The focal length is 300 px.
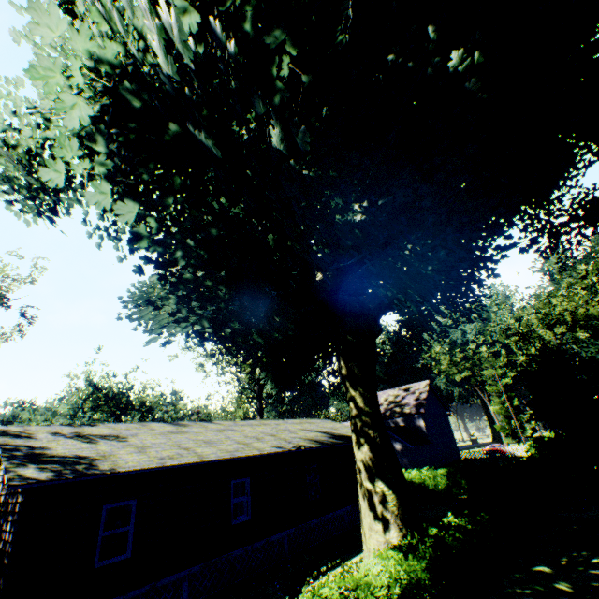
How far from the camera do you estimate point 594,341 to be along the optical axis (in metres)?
60.3

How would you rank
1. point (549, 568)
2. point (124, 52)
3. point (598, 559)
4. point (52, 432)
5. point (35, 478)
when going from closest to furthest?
point (124, 52)
point (35, 478)
point (549, 568)
point (598, 559)
point (52, 432)

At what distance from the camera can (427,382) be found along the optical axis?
4359 cm

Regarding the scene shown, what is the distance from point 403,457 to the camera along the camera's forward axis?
3397 cm

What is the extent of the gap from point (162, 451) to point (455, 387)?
263 feet

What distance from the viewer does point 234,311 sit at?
7.86 m

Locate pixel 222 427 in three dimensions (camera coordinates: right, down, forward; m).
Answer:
(-4.56, 7.55, 17.70)

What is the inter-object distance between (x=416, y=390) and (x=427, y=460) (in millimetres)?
10229

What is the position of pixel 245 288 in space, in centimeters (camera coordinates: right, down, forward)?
(-145, -29, 806)

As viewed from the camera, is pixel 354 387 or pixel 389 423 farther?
pixel 389 423

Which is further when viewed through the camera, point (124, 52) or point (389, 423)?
point (389, 423)

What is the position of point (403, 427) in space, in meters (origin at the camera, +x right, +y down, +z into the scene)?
(13.47, 16.49, 38.66)

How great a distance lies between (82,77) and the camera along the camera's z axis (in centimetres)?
496

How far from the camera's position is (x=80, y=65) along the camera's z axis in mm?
4887

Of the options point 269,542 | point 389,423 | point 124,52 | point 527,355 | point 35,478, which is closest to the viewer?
point 124,52

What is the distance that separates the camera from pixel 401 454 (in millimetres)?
34188

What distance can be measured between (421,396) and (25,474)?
138ft

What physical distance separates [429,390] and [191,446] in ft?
130

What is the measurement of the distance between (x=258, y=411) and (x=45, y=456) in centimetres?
2310

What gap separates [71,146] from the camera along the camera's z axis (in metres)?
5.26

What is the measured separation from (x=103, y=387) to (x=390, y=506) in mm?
50247

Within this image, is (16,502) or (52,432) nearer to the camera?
(16,502)

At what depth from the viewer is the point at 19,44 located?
7812mm
